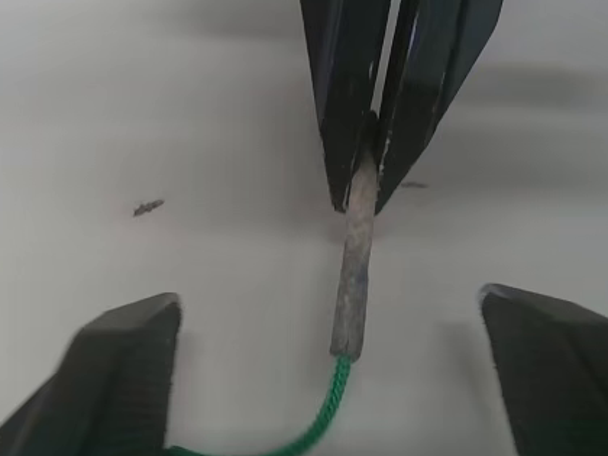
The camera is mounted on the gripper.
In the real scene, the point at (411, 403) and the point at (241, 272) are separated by 0.040 metres, point to point.
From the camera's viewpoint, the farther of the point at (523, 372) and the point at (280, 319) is the point at (280, 319).
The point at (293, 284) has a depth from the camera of 0.109 metres.
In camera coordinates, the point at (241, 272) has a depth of 0.112 metres.
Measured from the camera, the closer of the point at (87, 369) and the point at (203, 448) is the point at (87, 369).
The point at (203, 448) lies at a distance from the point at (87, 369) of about 0.037 metres.
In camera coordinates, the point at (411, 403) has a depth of 0.097 metres.
